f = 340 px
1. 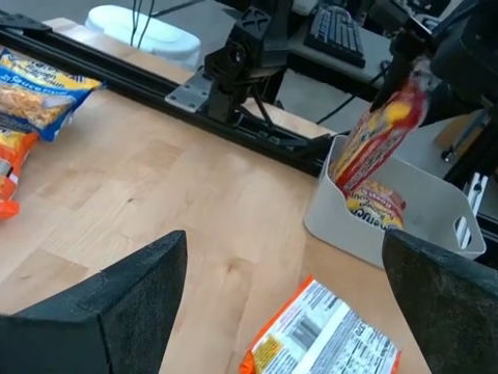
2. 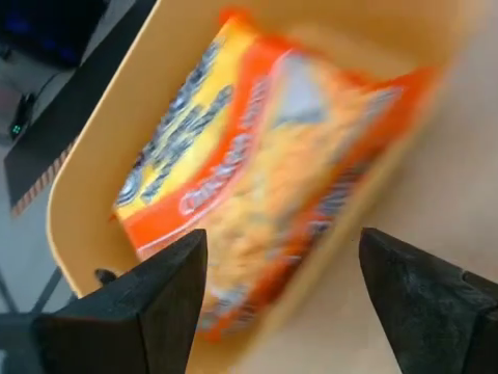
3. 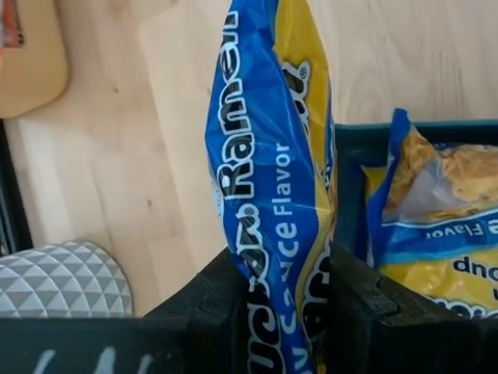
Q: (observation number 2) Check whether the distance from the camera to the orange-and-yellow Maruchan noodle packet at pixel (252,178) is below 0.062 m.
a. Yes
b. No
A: b.
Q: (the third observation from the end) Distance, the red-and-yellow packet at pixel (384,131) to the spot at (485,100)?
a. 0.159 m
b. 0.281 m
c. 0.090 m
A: c.
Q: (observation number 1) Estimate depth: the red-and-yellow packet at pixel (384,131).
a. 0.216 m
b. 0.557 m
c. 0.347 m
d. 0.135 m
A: c.
